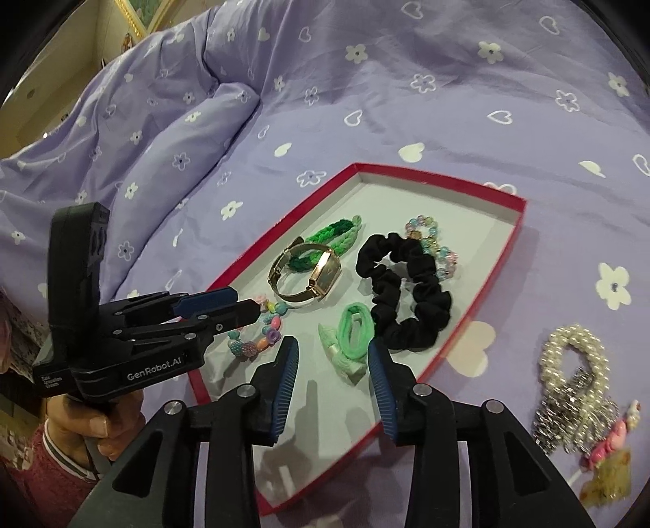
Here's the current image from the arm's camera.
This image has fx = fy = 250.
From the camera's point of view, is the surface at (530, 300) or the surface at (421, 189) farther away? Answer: The surface at (421, 189).
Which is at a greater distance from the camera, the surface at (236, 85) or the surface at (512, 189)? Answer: The surface at (236, 85).
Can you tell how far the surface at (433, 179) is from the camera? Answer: 0.218 metres.
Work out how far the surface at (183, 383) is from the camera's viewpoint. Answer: 0.207 metres.
